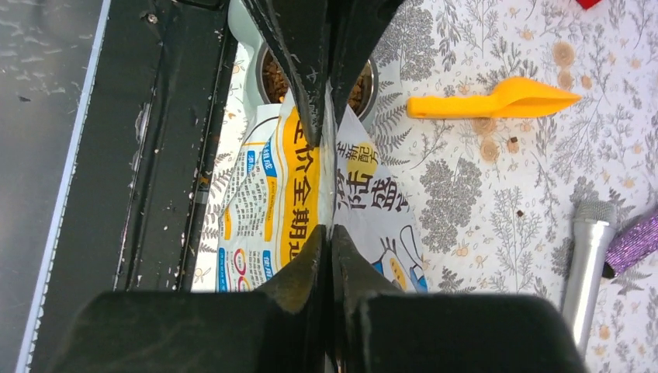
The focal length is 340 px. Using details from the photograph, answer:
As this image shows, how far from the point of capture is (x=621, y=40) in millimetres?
528

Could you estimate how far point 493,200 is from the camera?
0.452 metres

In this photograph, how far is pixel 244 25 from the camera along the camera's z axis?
0.392 meters

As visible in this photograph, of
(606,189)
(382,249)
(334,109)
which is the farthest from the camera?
(606,189)

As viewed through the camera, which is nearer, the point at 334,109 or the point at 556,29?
the point at 334,109

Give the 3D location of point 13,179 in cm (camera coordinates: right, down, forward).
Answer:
(-31.9, -1.1, 33.3)

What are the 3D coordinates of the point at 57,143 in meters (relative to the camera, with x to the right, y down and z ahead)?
(-0.284, -0.049, 0.344)

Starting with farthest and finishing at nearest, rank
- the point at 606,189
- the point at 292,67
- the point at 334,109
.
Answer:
the point at 606,189
the point at 334,109
the point at 292,67

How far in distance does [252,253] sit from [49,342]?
0.277 metres

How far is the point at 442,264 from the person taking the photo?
1.405 ft

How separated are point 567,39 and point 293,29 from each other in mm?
574

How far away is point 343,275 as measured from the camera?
0.292 feet

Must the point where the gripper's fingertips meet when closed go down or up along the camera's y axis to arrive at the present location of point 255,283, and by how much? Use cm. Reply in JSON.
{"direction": "down", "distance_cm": 4.1}

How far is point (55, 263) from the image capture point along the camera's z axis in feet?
1.097

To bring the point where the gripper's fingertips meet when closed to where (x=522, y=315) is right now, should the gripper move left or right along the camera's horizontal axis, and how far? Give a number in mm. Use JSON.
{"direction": "right", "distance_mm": 19}

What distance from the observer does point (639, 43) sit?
536mm

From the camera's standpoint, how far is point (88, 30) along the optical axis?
35.9cm

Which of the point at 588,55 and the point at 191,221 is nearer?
the point at 191,221

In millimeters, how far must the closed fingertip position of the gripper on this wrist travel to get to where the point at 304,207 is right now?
32

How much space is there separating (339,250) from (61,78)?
0.399 meters

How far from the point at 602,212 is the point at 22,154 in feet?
2.244

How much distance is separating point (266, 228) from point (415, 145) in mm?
285

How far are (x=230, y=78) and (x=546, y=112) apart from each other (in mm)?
423

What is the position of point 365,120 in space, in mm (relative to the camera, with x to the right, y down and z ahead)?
(36, -77, 371)

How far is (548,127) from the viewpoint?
1.583 ft

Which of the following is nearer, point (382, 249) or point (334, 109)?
point (334, 109)

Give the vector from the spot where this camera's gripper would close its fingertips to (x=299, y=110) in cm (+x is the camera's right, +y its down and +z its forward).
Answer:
(-1.4, -5.4, 0.2)
